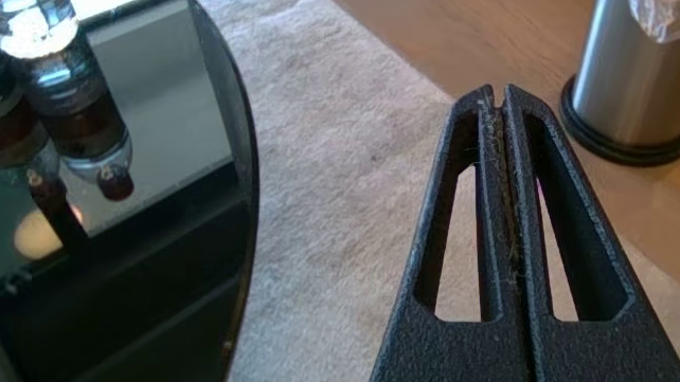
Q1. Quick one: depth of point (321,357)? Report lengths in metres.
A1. It's 0.888 m away.

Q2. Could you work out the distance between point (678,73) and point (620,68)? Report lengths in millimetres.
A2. ~82 mm

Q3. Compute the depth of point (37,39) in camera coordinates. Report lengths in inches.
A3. About 22.3 in.

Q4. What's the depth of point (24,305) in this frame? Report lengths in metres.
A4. About 0.432 m.

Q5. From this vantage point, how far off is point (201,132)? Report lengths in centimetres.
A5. The depth is 50.3 cm.

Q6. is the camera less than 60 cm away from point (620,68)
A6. no

